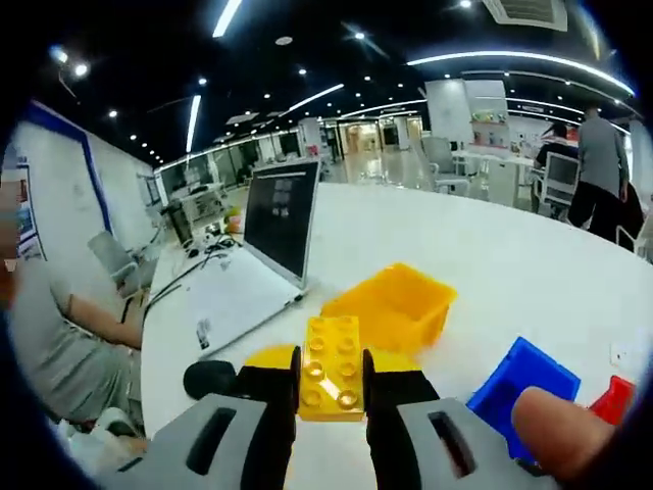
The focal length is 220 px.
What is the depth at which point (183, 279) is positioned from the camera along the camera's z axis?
548 millimetres

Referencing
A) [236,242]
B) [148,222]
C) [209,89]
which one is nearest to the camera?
[236,242]

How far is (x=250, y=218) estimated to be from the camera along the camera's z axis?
23.37 inches

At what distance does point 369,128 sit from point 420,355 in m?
5.374

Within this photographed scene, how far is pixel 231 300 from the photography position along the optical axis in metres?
0.416

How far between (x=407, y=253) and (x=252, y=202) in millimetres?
441

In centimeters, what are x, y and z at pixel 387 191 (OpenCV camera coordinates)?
(26.7, -26.4, 97.7)

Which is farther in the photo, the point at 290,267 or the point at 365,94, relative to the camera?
the point at 365,94

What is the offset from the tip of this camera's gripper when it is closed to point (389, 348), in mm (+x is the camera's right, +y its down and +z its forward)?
(49, 50, 73)

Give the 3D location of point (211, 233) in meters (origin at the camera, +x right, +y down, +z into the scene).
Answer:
(-0.527, -0.060, 0.849)

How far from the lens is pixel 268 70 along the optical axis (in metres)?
2.654

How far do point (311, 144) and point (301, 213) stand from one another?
5.145 metres

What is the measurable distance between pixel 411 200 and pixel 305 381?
2.723 ft

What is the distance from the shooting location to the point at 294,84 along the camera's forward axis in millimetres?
3414

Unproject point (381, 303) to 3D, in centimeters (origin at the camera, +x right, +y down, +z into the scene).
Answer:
(7.3, 8.3, 30.2)

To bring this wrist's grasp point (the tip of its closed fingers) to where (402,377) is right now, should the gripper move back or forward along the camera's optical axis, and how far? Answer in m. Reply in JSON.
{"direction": "back", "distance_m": 0.054}

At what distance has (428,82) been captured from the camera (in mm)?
3595

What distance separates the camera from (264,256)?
1.693 feet

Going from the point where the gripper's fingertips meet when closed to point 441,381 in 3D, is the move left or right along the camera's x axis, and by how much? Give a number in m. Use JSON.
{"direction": "right", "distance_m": 0.127}

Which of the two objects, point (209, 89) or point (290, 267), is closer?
point (290, 267)

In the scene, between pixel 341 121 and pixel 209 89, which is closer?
pixel 209 89

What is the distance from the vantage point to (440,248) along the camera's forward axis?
47.2 cm

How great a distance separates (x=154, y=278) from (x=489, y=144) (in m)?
4.109

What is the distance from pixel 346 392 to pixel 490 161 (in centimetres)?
318.4

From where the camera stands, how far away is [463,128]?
136.66 inches

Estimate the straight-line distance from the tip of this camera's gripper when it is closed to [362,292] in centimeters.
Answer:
16.7

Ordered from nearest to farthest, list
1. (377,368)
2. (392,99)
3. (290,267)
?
1. (377,368)
2. (290,267)
3. (392,99)
